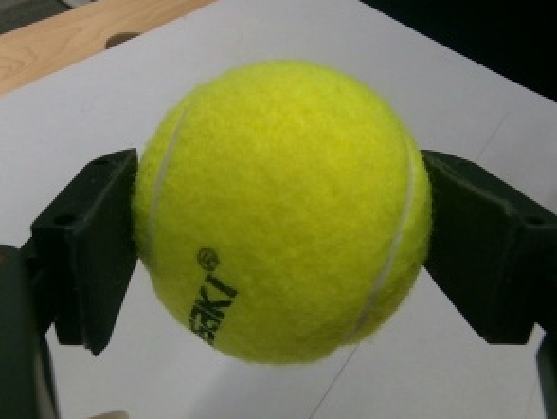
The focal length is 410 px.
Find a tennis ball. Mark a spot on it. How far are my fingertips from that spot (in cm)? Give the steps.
Where the fingertips would meet: pixel (268, 196), depth ≈ 10.8 cm
Tennis ball: pixel (281, 200), depth ≈ 6.0 cm
Ahead = object depth − fingertip depth = 6.0 − 10.8 = -4.8 cm
Right of the fingertips ≈ 0.0 cm
Down from the fingertips ≈ 0.3 cm
Straight-line distance = √(ahead² + right² + down²) = √((-4.8)² + 0.0² + 0.3²) = 4.8 cm
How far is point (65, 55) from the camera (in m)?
0.379
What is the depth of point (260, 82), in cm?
6.8
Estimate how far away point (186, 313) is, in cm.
7.4
